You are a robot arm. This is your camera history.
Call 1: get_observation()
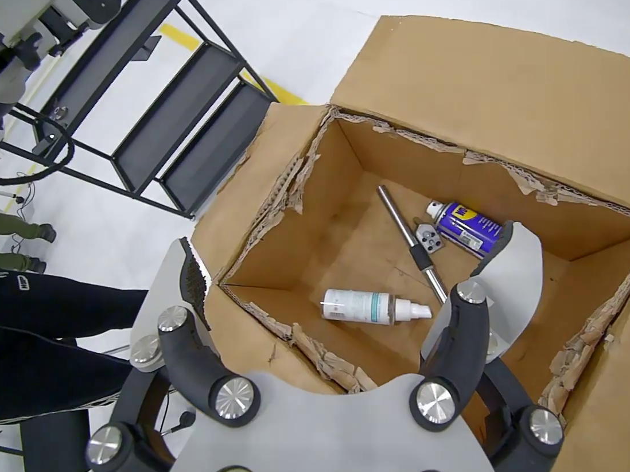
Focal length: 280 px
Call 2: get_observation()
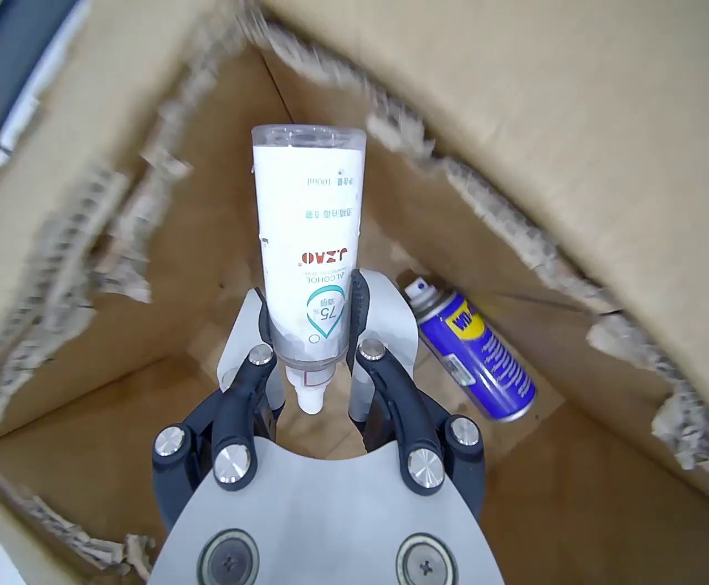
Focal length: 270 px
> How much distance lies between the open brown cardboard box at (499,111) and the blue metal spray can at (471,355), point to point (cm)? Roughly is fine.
Close to 16 cm.
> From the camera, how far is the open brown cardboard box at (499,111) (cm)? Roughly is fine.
The open brown cardboard box at (499,111) sits about 6 cm away.
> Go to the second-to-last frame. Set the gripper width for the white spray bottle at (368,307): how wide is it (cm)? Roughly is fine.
About 4 cm, judging by the image.
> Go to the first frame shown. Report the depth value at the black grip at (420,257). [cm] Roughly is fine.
It's about 35 cm away.
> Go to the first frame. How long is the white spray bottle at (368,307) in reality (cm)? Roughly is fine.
14 cm or so.
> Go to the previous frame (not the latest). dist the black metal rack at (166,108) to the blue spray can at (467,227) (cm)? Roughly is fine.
I get 140 cm.
